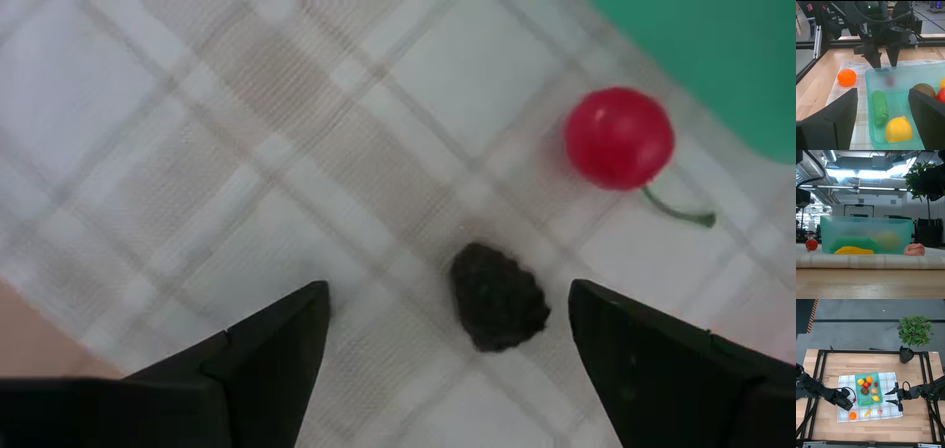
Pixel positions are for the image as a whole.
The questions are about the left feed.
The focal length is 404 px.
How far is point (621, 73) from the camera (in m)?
0.11
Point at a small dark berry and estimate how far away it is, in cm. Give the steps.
Pixel: (498, 297)
Edge pixels: (463, 248), (523, 340)
Size in the image = sqrt((523 - 463)**2 + (340 - 248)**2) = 110 px
True size ~ 2.7 cm
Depth = focal length * true size / size in the image = 404 * 2.7 / 110 = 9.9 cm
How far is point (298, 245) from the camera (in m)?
0.11
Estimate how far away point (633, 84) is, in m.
0.11
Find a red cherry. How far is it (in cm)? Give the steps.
Pixel: (621, 137)
Edge pixels: (579, 102), (658, 174)
Size in the image = sqrt((658 - 579)**2 + (174 - 102)**2) = 107 px
True size ~ 2.5 cm
Depth = focal length * true size / size in the image = 404 * 2.5 / 107 = 9.4 cm
